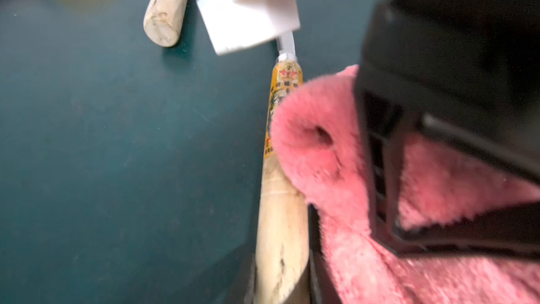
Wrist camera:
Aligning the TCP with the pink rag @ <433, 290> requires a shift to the right.
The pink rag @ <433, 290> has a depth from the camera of 0.075 m.
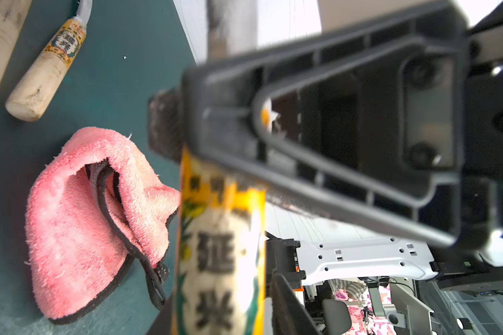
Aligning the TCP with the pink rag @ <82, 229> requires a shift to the left.
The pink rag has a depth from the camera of 0.185 m.
